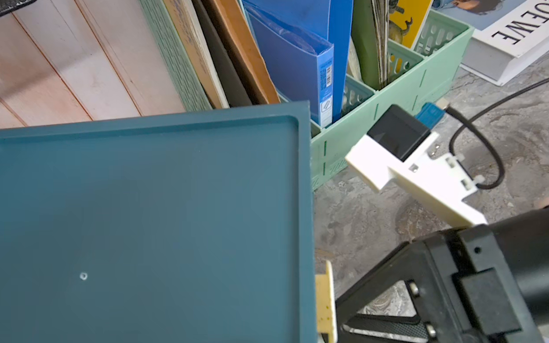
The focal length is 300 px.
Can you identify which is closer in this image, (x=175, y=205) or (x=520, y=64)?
(x=175, y=205)

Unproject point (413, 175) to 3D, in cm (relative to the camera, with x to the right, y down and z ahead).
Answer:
(8.4, 0.4, 18.8)

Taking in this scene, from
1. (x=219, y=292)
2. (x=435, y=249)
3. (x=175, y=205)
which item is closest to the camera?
(x=219, y=292)

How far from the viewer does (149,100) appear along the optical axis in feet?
1.546

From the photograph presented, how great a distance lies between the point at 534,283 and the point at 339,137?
231 millimetres

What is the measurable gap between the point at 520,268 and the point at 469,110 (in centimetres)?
35.1

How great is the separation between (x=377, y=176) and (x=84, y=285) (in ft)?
0.565

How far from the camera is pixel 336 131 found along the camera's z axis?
34.5 cm

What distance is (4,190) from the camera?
0.155m

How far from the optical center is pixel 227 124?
15.7 cm

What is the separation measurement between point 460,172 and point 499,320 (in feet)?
0.277

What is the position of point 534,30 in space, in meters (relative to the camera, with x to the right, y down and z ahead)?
(0.363, -0.181, 0.465)

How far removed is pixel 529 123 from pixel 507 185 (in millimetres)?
109

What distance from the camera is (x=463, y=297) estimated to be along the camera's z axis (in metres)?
0.148

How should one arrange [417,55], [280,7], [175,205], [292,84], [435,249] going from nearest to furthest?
[175,205]
[435,249]
[280,7]
[292,84]
[417,55]

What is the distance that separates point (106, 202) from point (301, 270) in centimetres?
10.2

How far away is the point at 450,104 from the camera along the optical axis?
1.509ft

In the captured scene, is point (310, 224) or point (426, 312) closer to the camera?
point (310, 224)

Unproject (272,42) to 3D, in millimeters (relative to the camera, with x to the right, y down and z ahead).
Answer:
(-4, -127, 336)

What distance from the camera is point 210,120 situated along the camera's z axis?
15.8 cm

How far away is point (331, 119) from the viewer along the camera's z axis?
1.165 feet

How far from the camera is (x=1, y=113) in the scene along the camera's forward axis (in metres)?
0.363
